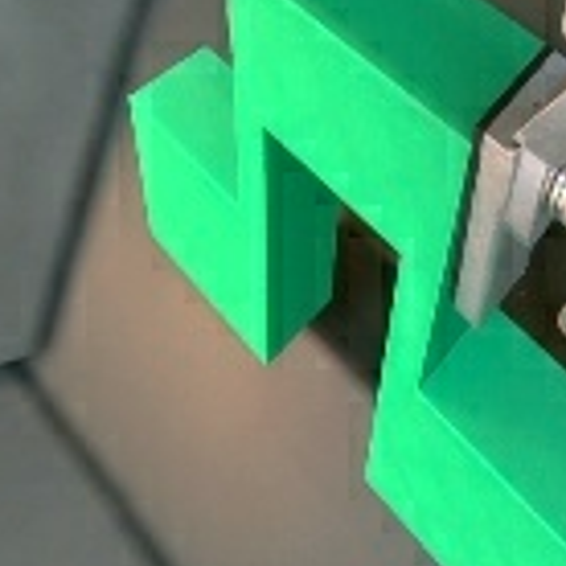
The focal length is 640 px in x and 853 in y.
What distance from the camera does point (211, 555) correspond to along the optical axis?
1.085 feet

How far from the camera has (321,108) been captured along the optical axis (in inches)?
4.85

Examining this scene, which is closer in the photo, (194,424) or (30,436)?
(194,424)

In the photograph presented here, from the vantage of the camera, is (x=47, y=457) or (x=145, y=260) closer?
(x=145, y=260)

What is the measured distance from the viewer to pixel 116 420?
1.200ft

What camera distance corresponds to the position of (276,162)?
15.3 cm

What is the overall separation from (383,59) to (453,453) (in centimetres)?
6.5

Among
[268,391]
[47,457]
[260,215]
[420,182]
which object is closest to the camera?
[420,182]

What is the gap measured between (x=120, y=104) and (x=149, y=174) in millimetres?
171

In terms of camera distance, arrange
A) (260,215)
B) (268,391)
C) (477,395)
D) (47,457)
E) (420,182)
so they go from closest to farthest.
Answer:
(420,182), (477,395), (260,215), (268,391), (47,457)

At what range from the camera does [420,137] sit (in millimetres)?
106

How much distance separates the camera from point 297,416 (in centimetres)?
29.9

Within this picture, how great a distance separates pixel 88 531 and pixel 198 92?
9.19 inches

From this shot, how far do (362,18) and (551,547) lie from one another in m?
0.084

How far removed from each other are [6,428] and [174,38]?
0.198m

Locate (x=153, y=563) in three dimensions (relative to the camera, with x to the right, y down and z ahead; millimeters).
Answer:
(-69, 113, 347)

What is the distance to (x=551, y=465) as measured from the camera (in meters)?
0.127

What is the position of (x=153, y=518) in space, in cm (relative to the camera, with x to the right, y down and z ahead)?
(-7.0, 9.7, 35.3)

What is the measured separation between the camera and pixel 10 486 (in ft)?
1.219

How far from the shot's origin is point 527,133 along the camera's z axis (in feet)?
0.293

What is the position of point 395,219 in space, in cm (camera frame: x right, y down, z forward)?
(2.1, -0.9, 11.9)

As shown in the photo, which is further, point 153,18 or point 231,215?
point 153,18

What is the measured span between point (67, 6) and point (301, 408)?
193 mm
